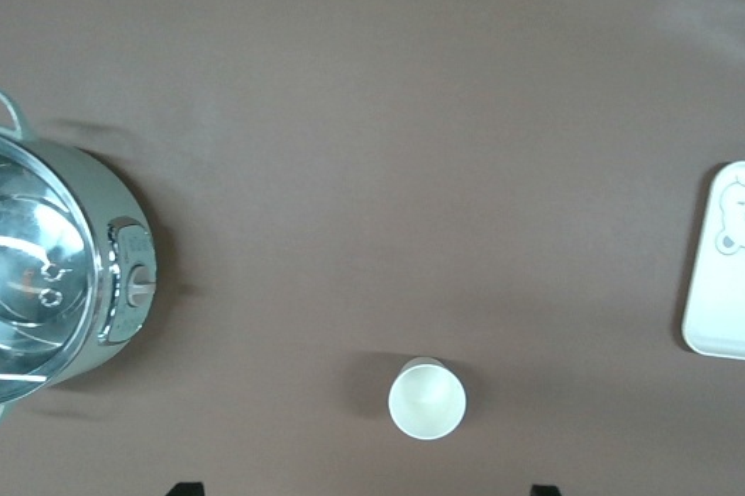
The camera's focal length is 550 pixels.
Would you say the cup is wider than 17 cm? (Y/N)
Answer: N
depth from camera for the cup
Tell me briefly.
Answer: Measured from the camera, the cup is 56.1 cm away.
